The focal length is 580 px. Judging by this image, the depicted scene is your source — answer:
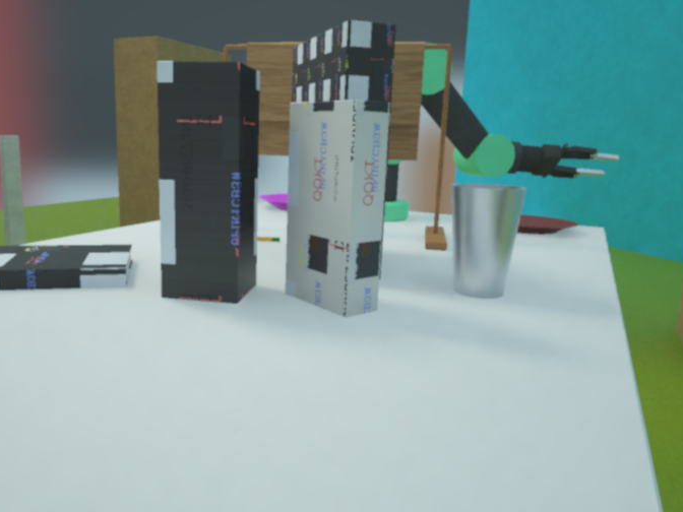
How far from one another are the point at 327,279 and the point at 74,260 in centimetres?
26.9

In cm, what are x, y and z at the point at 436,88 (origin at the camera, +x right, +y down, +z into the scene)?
(17.3, -30.6, 106.9)

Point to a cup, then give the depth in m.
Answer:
[484, 237], 0.563 m

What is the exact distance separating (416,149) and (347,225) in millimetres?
442

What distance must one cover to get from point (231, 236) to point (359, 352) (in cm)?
16.7

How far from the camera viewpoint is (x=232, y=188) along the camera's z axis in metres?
0.499

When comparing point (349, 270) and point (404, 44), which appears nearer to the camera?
point (349, 270)

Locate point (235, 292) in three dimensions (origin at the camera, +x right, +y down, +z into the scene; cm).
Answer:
(-9.6, 3.3, 51.7)

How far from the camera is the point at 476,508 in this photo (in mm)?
247

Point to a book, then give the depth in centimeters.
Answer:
(27, 268), 53.0 centimeters

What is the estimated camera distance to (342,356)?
409 mm

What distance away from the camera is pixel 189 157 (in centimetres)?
49.7

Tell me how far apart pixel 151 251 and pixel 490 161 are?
0.751m

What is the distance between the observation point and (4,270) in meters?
0.521

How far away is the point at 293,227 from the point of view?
0.541m

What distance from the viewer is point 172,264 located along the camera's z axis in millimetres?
518

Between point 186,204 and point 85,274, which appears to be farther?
point 85,274

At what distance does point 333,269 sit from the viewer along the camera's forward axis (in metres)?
0.502

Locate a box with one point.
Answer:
(335, 203)
